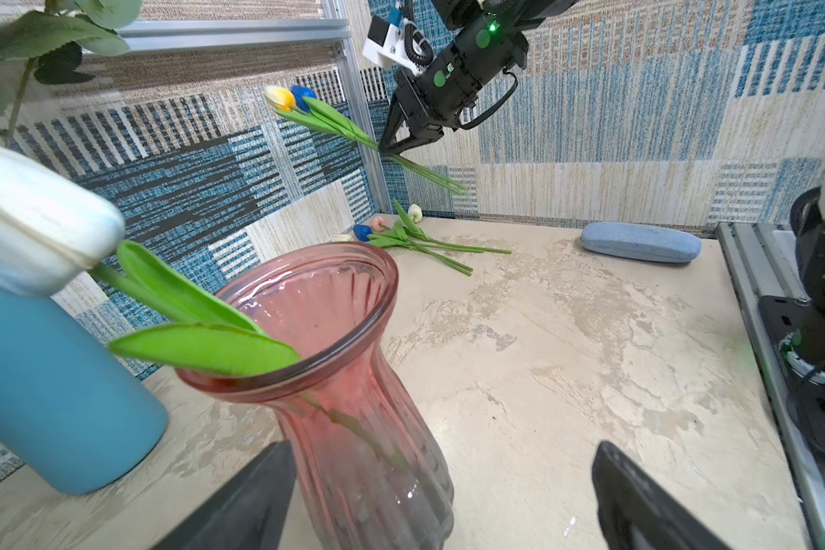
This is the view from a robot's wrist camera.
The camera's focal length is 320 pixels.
Which gripper side, left or right, should face away from the blue vase for a sideways push, as the camera sees it? -> right
To move the blue vase farther from the frame's centre, would a right or left pan of the camera help? -> right
